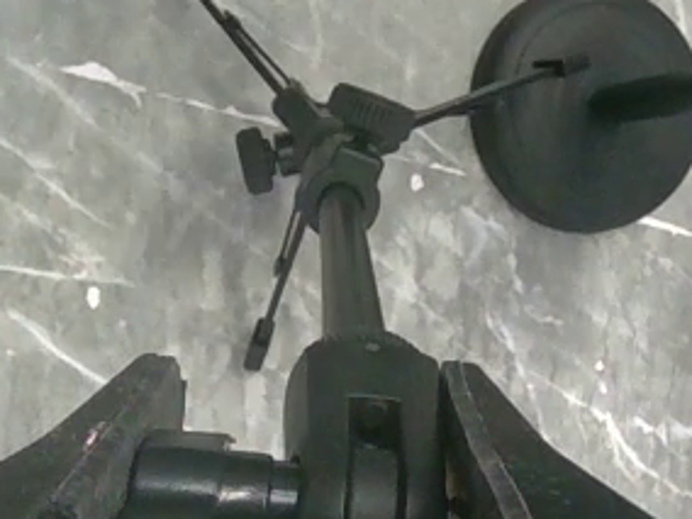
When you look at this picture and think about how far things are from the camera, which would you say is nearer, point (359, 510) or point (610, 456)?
point (359, 510)

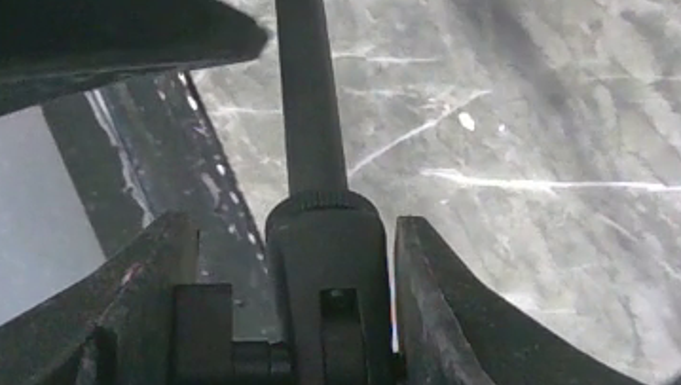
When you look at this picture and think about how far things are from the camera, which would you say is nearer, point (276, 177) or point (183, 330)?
point (183, 330)

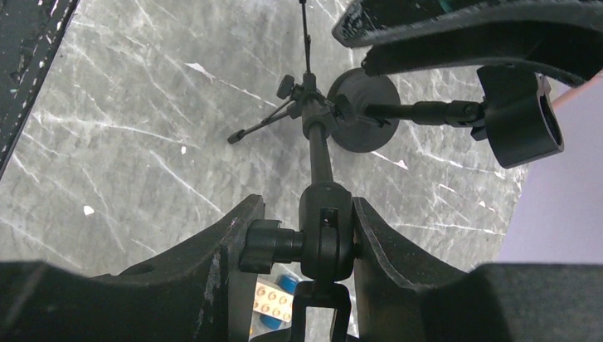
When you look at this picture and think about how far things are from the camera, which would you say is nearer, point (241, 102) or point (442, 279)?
point (442, 279)

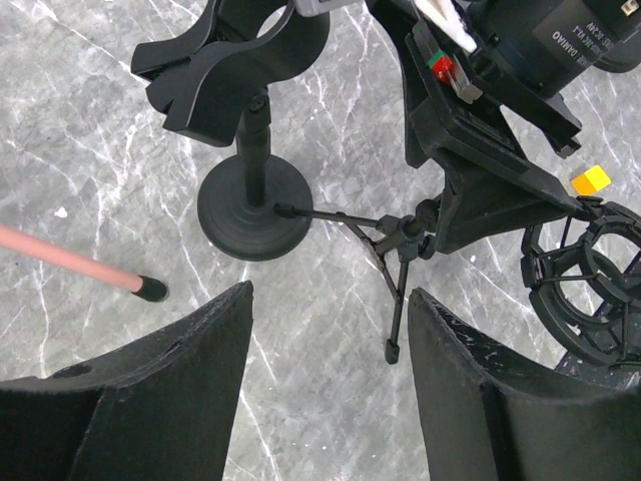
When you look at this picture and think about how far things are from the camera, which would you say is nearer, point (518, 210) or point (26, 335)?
point (518, 210)

